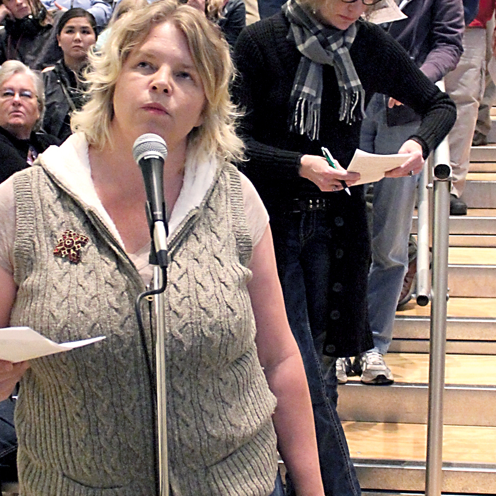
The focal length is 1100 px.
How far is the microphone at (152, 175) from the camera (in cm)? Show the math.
Edges: (150, 133), (151, 263)
Physical size across the line of sight ≈ 12.7 cm
Apparent size = √((151 − 150)² + (263 − 133)²) = 130 px
Distance from the camera = focal length × physical size ÷ apparent size = 1100 × 12.7 ÷ 130 = 107.5 cm
